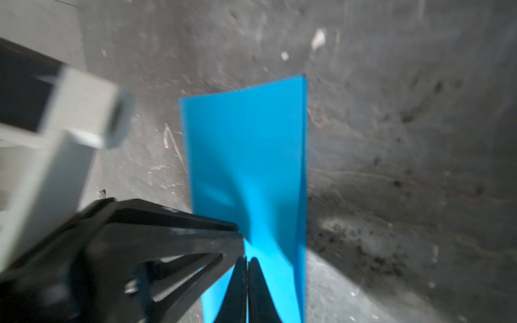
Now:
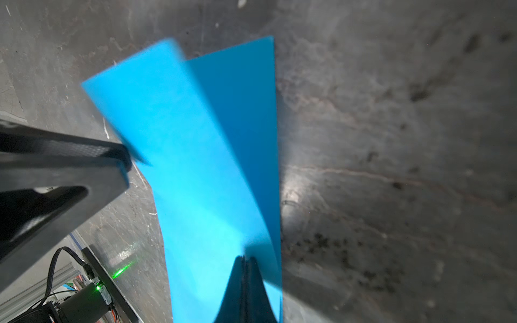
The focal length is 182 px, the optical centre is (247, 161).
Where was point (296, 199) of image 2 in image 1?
[320, 196]
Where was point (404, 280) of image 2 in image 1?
[408, 264]
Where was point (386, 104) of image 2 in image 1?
[385, 124]
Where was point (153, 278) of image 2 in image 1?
hidden
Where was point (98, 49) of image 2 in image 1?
[171, 81]
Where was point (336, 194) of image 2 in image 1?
[351, 191]
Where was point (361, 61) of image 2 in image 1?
[367, 96]
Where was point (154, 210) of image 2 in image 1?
hidden
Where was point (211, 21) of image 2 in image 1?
[262, 67]
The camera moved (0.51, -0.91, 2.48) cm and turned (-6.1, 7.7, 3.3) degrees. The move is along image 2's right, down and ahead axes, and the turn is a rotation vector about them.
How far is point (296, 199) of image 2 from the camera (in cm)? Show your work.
Same point in image 1: (320, 196)
Lens distortion: small
Corrected for the turn = (320, 196) rotated by (6.1, -7.7, -3.3) degrees = (293, 172)
Parallax in y = 172 - 199 = -27 px
Pixels from centre = 172 - 161 = 11 px
Depth = (focal length * move down - pixels from centre * move ahead) / parallax = (182 * (-0.91) - 11 * 2.48) / (-27) = (-165.62 - 27.28) / (-27) = -192.9 / (-27) = 7.1 cm
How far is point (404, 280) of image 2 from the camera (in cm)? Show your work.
Same point in image 1: (408, 264)
Lens distortion: small, but non-square pixels can throw off triangulation
Depth by eye: about 5.7 cm
